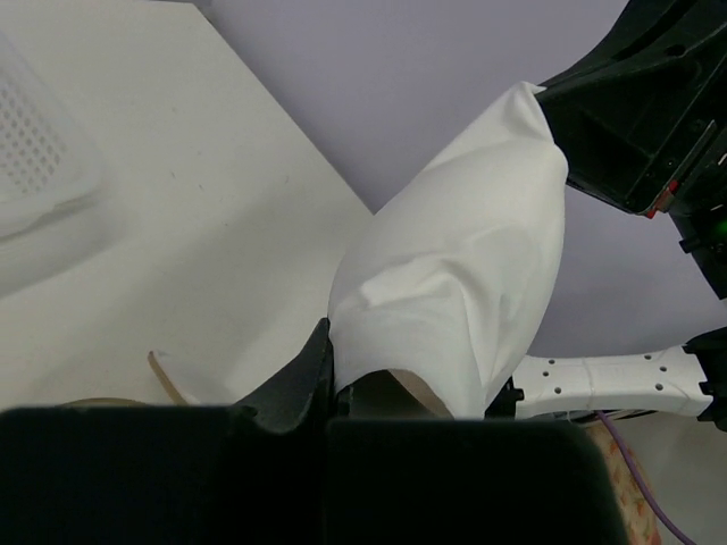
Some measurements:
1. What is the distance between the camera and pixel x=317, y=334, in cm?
I'd say 12.8 cm.
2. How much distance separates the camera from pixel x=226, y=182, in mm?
Close to 605 mm.
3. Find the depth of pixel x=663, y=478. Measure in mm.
Maybe 854 mm.
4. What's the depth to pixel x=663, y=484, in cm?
I'd estimate 85.8 cm.
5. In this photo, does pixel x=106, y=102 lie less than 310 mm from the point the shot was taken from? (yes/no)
no
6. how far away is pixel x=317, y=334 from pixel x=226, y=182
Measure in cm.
Estimated: 52.6 cm.
